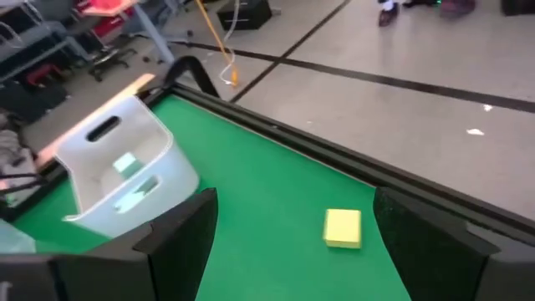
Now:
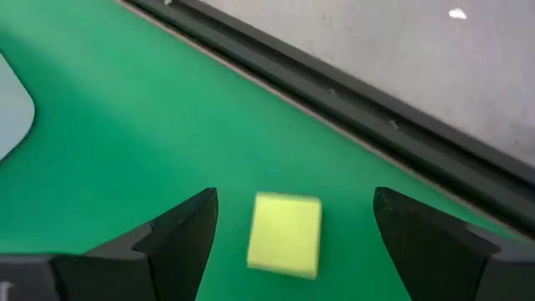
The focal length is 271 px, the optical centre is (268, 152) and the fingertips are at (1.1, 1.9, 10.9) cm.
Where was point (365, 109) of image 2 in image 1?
[390, 175]
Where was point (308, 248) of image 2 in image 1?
[355, 231]
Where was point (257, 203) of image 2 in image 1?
[328, 212]
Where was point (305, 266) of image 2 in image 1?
[354, 239]
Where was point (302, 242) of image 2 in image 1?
[352, 229]
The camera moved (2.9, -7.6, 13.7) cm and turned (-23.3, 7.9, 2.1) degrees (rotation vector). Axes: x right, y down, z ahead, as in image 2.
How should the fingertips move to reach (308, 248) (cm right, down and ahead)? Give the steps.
Match in image 1: (355, 231)
Lens distortion: small
With the camera's turn undone = (355, 231) rotated by (23.3, -7.9, -2.1) degrees = (314, 115)
Parallax in y = 115 − 248 = -133 px
Pixels from centre = 115 − 152 = -37 px
Depth = (focal length × move down − pixels from centre × move ahead) ÷ parallax = (271 × (-7.6) − (-37) × 13.7) ÷ (-133) = (-2059.6 − (-506.9)) ÷ (-133) = -1552.7 ÷ (-133) = 11.7 cm
Right of the camera = (x − centre x) × depth ÷ focal length = (308 − 268) × 11.7 ÷ 271 = 1.7 cm
Down from the camera = (y − centre y) × depth ÷ focal length = (248 − 152) × 11.7 ÷ 271 = 4.1 cm
Offset = (right, down, depth) − fingertips = (1.7, 4.1, 11.7) − (1.1, 1.9, 10.9) = (0.6, 2.2, 0.8) cm
Is that point where the fingertips would close? no
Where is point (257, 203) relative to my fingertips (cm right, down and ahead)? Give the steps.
Match in image 1: (328, 212)
Lens distortion: small
With the camera's turn undone = (328, 212) rotated by (23.3, -7.9, -2.1) degrees = (289, 98)
Parallax in y = 98 − 203 = -105 px
Pixels from centre = 98 − 152 = -54 px
Depth = (focal length × move down − pixels from centre × move ahead) ÷ parallax = (271 × (-7.6) − (-54) × 13.7) ÷ (-105) = (-2059.6 − (-739.8)) ÷ (-105) = -1319.8 ÷ (-105) = 12.6 cm
Right of the camera = (x − centre x) × depth ÷ focal length = (257 − 268) × 12.6 ÷ 271 = -0.5 cm
Down from the camera = (y − centre y) × depth ÷ focal length = (203 − 152) × 12.6 ÷ 271 = 2.4 cm
Offset = (right, down, depth) − fingertips = (-0.5, 2.4, 12.6) − (1.1, 1.9, 10.9) = (-1.6, 0.5, 1.7) cm
Is that point where the fingertips would close? maybe
